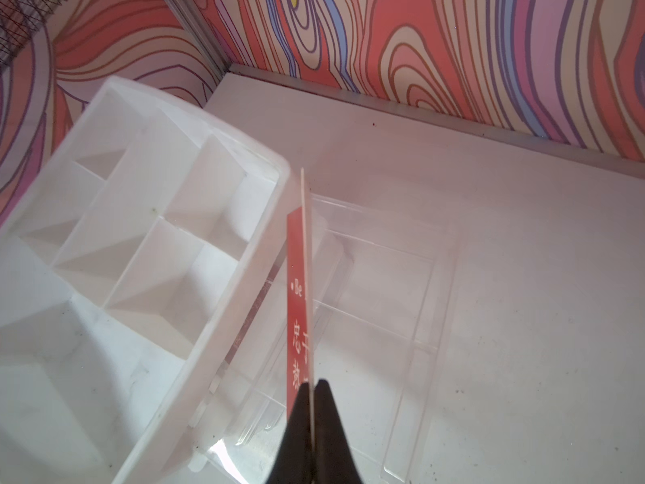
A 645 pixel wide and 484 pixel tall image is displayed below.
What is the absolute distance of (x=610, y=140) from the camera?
347mm

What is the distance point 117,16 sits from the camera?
18.44 inches

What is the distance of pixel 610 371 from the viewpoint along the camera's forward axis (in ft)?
0.908

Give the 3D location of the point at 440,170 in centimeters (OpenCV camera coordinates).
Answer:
(16.8, -9.5, 39.1)

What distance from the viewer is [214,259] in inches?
7.62

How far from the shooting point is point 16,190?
44.7cm

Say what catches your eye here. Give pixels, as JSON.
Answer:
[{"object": "card", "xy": [298, 294]}]

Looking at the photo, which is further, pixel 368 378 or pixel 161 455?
pixel 368 378

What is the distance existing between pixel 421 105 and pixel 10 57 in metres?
0.626

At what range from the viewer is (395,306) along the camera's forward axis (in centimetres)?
35.1

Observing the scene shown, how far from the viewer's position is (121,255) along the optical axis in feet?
0.640

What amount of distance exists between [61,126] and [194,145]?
0.465 m

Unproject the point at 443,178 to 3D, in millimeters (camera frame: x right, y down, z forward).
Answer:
(170, -84, 387)

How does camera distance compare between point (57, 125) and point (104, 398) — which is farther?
point (57, 125)

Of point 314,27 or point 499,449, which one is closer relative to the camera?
point 499,449

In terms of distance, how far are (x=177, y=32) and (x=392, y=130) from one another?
1.616ft

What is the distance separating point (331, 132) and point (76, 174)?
0.356 meters

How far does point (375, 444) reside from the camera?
0.312m
